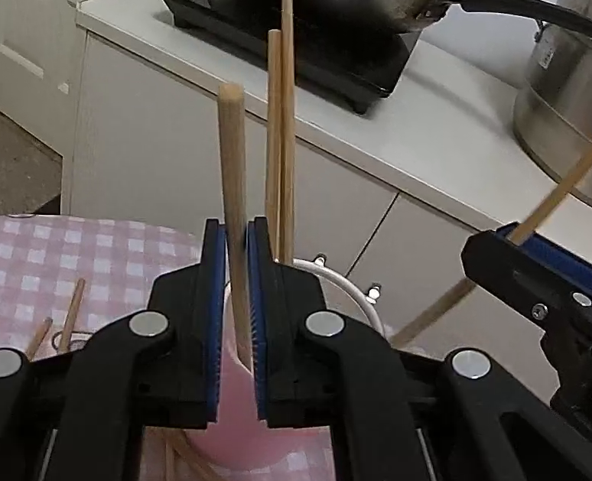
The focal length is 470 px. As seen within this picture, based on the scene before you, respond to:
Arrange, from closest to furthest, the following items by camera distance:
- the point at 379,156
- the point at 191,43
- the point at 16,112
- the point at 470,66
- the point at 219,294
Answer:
1. the point at 219,294
2. the point at 379,156
3. the point at 191,43
4. the point at 470,66
5. the point at 16,112

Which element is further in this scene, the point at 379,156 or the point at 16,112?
the point at 16,112

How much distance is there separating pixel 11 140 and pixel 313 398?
1.553 meters

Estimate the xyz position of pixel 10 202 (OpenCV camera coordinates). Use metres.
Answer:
(-0.782, -0.068, 1.143)

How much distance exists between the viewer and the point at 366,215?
0.461 meters

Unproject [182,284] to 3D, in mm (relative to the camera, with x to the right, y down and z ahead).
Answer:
(-23, 10, 98)

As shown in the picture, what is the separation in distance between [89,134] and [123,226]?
0.821 ft

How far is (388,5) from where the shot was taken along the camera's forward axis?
0.465 metres

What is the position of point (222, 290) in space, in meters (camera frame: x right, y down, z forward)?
(-0.015, 0.010, 0.097)

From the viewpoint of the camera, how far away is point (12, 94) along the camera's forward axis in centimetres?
128.4

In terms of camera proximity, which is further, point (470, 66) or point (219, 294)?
point (470, 66)

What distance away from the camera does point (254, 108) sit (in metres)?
0.435

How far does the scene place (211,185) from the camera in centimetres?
50.5

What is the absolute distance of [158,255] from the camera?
345 millimetres

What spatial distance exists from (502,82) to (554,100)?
0.299 m

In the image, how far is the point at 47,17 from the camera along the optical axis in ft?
3.486

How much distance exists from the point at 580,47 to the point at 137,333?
22.55 inches

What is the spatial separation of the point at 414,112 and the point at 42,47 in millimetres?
1121

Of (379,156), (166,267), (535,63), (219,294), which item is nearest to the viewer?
(219,294)

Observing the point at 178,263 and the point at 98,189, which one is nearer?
the point at 178,263

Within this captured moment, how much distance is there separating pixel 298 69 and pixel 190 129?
0.420 feet

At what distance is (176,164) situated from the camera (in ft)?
1.663

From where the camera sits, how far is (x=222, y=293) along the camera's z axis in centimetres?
9.6
